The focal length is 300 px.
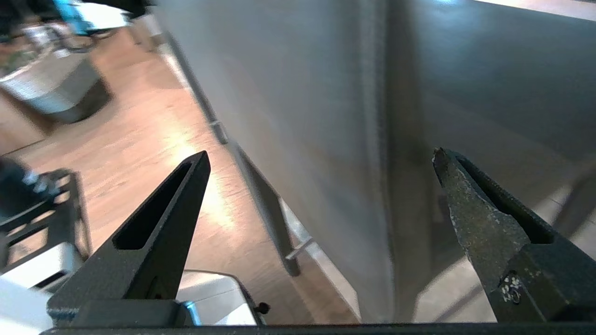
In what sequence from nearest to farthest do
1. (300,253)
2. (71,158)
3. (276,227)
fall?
(276,227) < (300,253) < (71,158)

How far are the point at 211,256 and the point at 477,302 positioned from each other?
708 mm

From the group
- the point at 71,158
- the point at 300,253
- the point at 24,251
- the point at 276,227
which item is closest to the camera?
the point at 24,251

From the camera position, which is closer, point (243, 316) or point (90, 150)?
point (243, 316)

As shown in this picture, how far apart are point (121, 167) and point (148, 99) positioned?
1.845 ft

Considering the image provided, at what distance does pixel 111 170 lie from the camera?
4.356ft

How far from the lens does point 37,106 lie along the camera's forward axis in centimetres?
165.4

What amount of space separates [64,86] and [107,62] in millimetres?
833

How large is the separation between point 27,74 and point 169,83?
0.67 meters

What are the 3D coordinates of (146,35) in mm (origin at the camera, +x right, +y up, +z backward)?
(-1143, 1000, -2229)

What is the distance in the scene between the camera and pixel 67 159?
1.50 meters

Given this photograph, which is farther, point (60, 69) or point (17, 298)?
point (60, 69)

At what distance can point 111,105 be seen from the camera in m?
1.80

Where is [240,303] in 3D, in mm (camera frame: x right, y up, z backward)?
(-110, -256, -569)

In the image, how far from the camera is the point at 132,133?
1.51 meters

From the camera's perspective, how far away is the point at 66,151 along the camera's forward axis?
155.1 cm

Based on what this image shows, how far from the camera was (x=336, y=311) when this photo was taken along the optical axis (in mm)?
719

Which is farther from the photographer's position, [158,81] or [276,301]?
[158,81]

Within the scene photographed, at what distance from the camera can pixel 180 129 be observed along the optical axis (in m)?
1.42

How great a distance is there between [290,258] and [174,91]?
53.46 inches

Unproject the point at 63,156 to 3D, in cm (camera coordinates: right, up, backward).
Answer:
(-121.8, 6.6, -153.2)

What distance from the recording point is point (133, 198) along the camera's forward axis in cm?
116.2

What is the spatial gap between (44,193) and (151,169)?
76.1 cm
